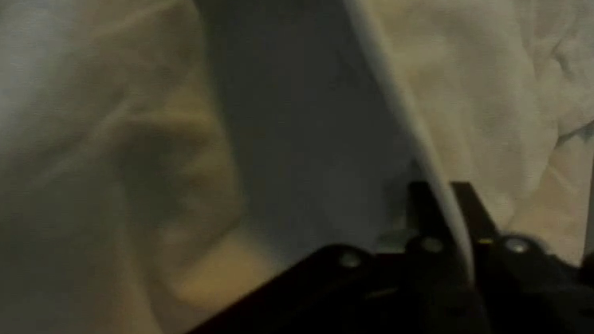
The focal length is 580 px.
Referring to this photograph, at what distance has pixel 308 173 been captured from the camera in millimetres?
162

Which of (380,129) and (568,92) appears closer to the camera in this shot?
(380,129)

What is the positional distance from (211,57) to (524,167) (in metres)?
0.141

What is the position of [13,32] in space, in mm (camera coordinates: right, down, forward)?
(-52, -25, 110)

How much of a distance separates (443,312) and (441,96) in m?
0.110

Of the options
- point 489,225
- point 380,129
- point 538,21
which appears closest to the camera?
point 489,225

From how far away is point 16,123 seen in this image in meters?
0.108

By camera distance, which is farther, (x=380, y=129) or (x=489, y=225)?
(x=380, y=129)

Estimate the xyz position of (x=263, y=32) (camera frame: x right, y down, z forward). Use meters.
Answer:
(-0.009, -0.035, 0.152)

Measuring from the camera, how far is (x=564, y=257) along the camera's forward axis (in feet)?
0.913

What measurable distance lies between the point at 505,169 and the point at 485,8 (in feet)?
0.201

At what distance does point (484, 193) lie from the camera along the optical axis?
0.214 meters

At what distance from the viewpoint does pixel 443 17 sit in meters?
0.189

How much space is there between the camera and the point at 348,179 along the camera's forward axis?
6.56 inches

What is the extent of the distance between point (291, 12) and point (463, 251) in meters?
0.075

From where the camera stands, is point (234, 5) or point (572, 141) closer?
point (234, 5)

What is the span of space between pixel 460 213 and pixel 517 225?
0.128 meters

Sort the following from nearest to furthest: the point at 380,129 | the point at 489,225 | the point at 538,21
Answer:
the point at 489,225 → the point at 380,129 → the point at 538,21

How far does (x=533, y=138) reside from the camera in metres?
0.234

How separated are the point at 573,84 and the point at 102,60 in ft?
0.778

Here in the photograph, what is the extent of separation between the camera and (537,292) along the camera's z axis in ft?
0.328

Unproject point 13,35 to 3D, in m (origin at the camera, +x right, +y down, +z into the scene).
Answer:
(-0.052, -0.024, 0.110)

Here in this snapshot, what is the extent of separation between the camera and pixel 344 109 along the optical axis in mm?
163
